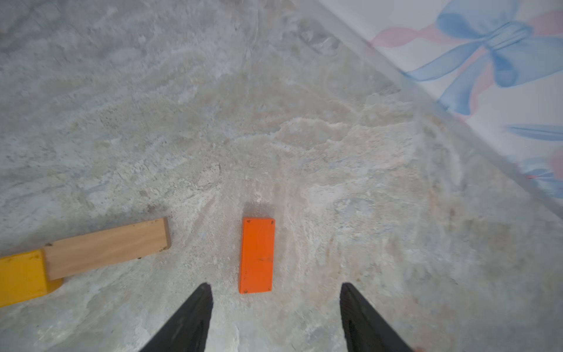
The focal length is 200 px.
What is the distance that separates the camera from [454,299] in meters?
0.27

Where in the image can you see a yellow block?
(22, 275)

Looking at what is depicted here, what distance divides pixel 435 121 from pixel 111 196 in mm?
378

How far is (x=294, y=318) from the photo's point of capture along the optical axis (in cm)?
19.6

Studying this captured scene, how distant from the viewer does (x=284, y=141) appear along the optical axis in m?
0.20

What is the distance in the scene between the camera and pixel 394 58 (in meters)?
0.27

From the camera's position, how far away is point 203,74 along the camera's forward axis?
0.18 metres

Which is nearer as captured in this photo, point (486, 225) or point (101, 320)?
point (101, 320)

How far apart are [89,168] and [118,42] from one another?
10.0 centimetres

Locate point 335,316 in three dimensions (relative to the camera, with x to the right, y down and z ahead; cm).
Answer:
(6.2, 13.8, 21.1)

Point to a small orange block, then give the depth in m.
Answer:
[257,254], 0.174 m

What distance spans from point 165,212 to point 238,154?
0.08 meters

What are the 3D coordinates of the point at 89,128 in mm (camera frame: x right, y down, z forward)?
(-148, -38, 155)

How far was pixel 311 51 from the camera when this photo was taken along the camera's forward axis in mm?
218

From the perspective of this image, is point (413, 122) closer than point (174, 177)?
No

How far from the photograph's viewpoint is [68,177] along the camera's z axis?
0.15 metres

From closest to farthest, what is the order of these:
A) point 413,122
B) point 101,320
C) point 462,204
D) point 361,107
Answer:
point 101,320
point 361,107
point 413,122
point 462,204

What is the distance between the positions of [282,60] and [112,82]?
0.506ft

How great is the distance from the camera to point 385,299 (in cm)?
23.2

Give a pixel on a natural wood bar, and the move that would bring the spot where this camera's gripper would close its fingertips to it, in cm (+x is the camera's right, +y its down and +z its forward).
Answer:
[106, 248], offset (-12.5, -0.3, 4.8)
